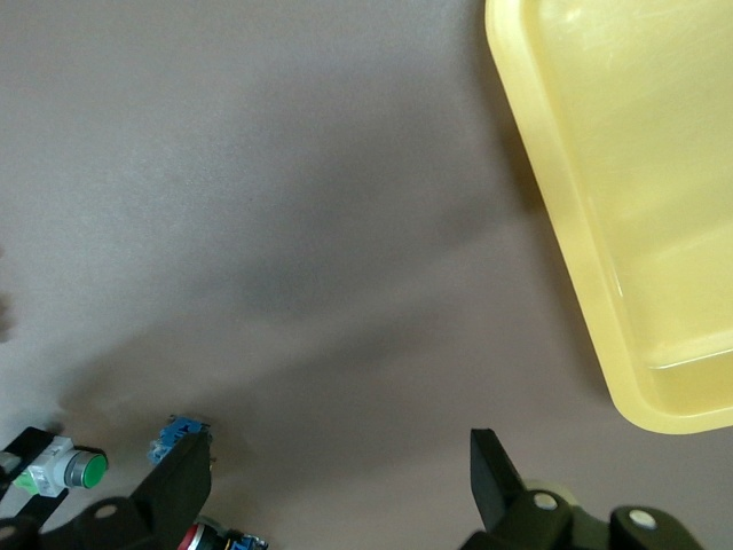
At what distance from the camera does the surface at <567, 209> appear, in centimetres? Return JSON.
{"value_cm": 19.9}
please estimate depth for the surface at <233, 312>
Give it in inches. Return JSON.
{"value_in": 11.2}
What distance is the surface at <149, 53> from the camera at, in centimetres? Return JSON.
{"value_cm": 22.1}
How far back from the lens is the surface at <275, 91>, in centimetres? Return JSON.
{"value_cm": 22.1}
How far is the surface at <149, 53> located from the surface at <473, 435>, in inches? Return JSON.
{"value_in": 9.1}
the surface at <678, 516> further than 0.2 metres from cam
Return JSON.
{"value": true}
